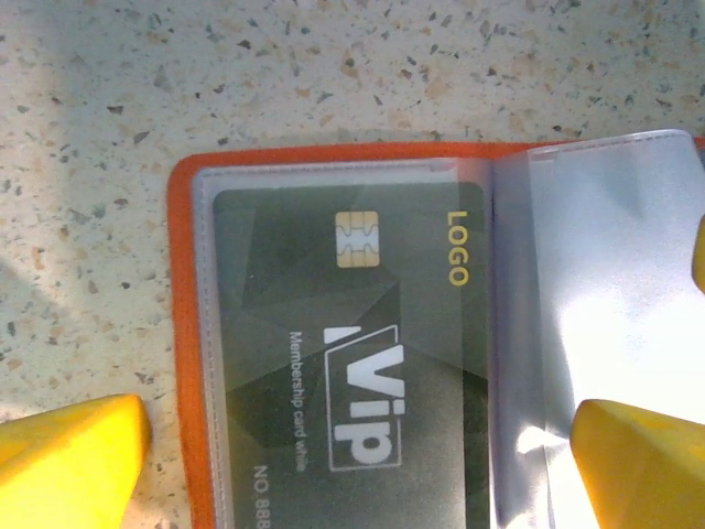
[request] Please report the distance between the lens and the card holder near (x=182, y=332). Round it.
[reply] About 10cm.
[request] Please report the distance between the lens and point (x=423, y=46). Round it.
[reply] About 10cm.
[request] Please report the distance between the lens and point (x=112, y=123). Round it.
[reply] About 9cm.
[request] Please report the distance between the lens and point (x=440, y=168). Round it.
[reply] About 10cm.
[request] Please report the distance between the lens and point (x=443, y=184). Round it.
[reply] About 10cm.
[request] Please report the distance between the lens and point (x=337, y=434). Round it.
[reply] About 9cm.
